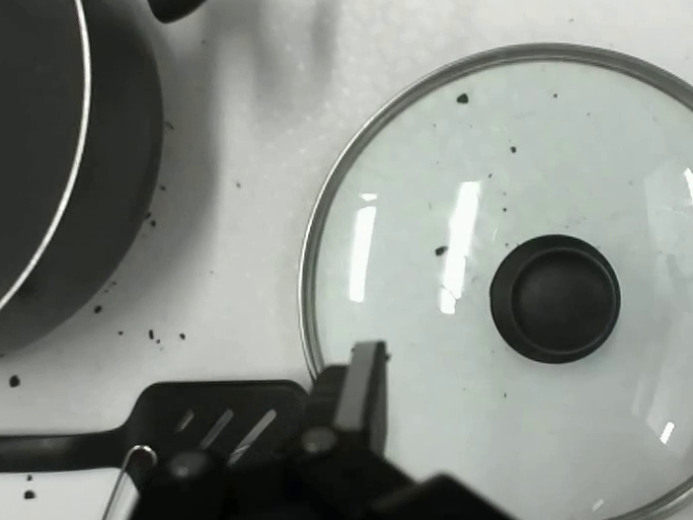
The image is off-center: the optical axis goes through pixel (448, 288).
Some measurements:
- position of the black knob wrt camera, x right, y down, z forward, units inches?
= (2.2, -0.1, 13.9)
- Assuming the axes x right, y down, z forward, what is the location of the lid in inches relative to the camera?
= (2.1, -0.9, 14.2)
